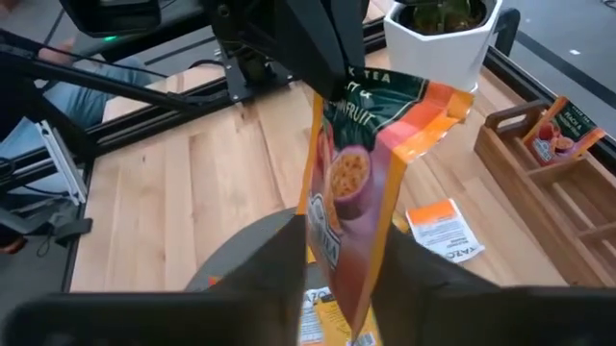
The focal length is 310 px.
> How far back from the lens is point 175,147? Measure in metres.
0.568 m.
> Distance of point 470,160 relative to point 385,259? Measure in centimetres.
39.9 cm.
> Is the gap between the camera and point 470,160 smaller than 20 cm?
No.
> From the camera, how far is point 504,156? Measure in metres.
0.360 m.
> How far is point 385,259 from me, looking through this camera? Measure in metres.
0.079 m.
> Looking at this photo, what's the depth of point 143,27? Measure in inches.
5.7 in.
